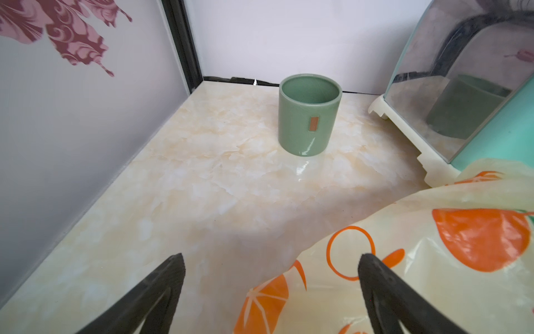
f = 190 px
sideways move to the plastic bag @ x=451, y=238 (mm): 111 to the right
the plastic bag @ x=451, y=238 ahead of fingertips along the gripper's axis (mm): 19
